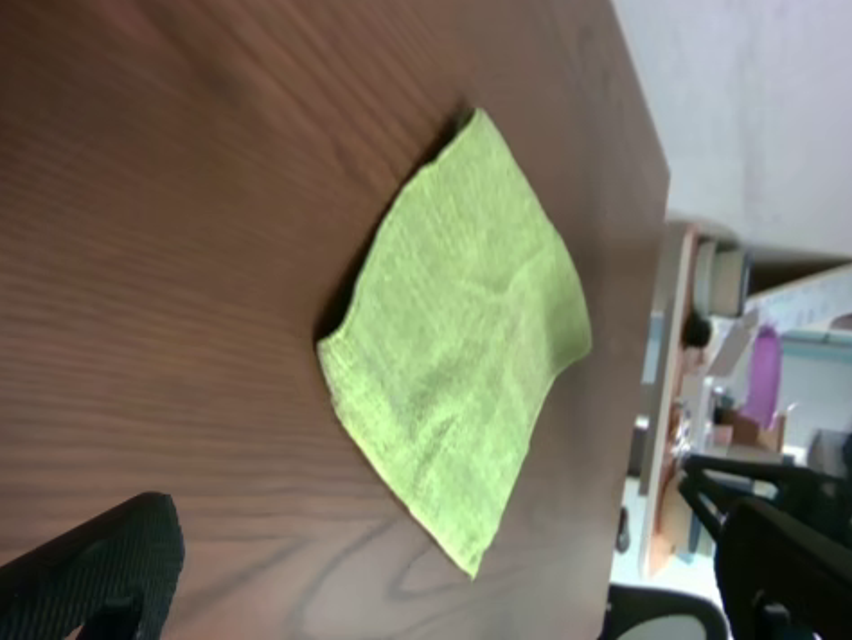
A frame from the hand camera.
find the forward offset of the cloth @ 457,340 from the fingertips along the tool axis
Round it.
28 centimetres in the pointing direction.

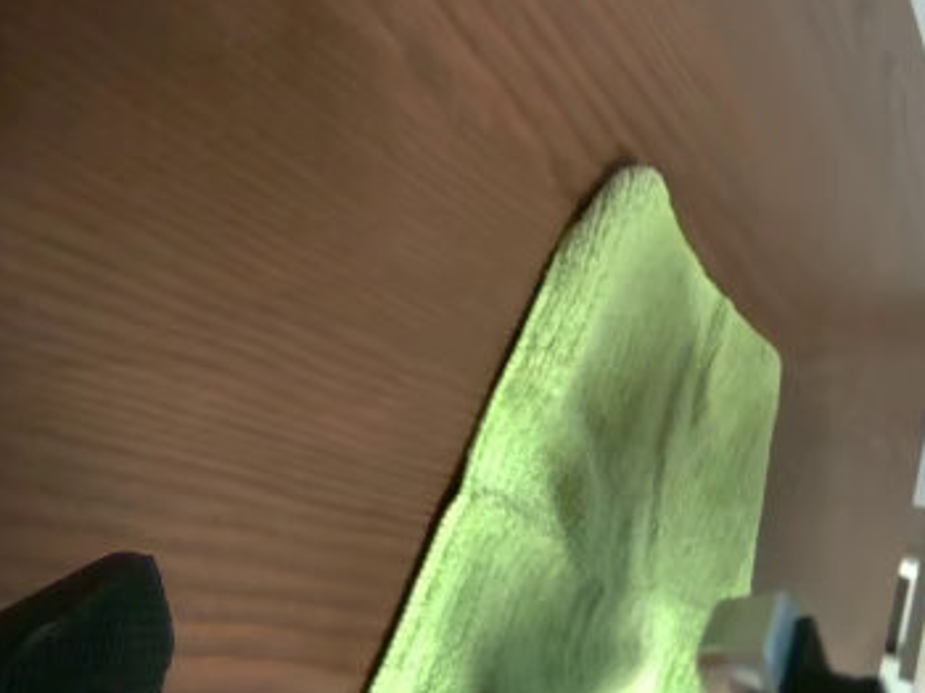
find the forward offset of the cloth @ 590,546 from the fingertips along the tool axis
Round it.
21 centimetres in the pointing direction.

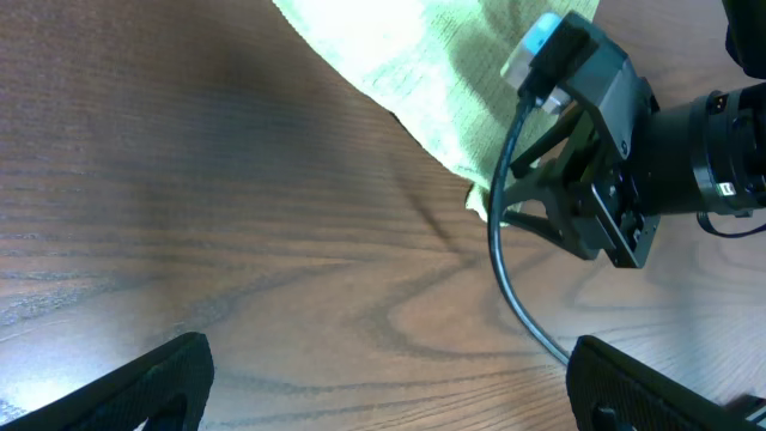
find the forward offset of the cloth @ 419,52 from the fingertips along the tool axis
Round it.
24 centimetres in the pointing direction.

